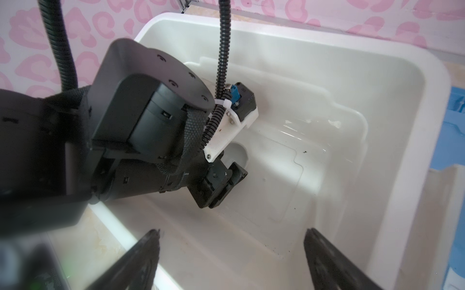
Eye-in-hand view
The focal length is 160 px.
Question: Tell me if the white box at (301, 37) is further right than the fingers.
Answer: Yes

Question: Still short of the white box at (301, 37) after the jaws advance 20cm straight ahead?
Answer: No

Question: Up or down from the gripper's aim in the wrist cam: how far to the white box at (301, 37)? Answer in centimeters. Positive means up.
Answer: 10.3

